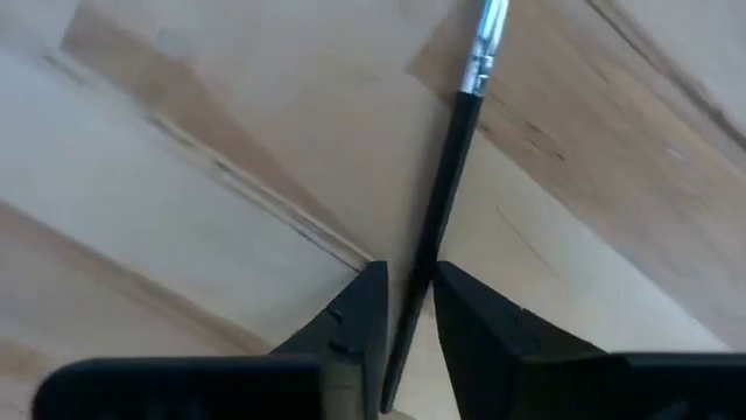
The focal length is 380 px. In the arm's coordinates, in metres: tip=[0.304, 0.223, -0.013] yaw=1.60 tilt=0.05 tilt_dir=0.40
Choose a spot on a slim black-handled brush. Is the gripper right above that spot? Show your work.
Slim black-handled brush: at (449, 186)
Where the gripper would land: (416, 275)
Gap right in the picture: about 0.006 m
Gap up in the picture: about 0.030 m
Picture right, in the arm's axes = (cos(yaw), sin(yaw)) = (cos(1.60), sin(1.60)) = (-0.029, 1.000)
Picture up, in the arm's axes = (-sin(yaw), cos(yaw)) = (-1.000, -0.029)
Move = gap right * picture right + gap up * picture up = 0.006 * (-0.029, 1.000) + 0.030 * (-1.000, -0.029) = (-0.030, 0.005) m
New position = tip + move = (0.304, 0.223) + (-0.030, 0.005) = (0.274, 0.228) m
Distance to move = sqrt((-0.030)^2 + 0.005^2) = 0.030 m
Lined up (within 0.02 m)? 0.030 >= 0.02, so no
